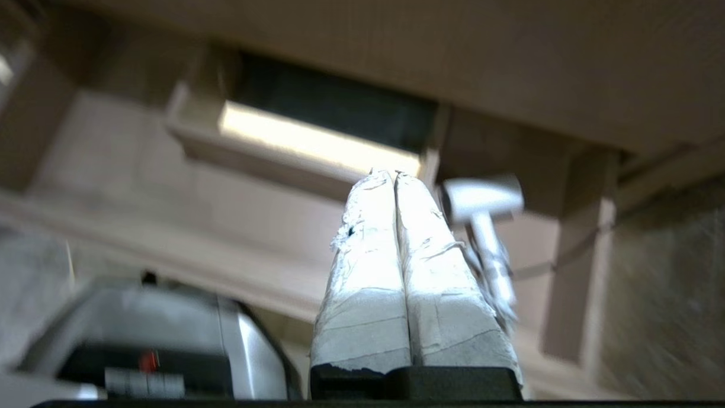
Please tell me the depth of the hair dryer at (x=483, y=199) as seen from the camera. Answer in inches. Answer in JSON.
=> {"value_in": 23.3}
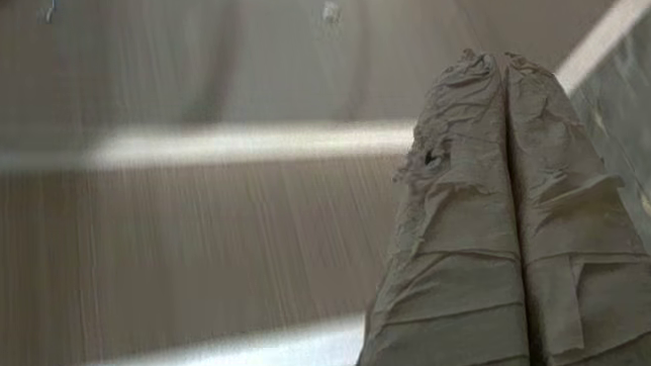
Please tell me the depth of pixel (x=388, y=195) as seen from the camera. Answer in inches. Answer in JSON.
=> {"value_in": 11.0}
